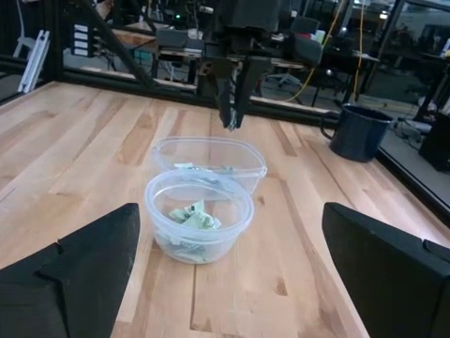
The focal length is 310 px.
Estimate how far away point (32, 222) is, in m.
0.300
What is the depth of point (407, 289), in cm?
6.9
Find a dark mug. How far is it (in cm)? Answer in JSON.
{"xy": [363, 125], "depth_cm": 56.7}
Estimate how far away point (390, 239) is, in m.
0.076
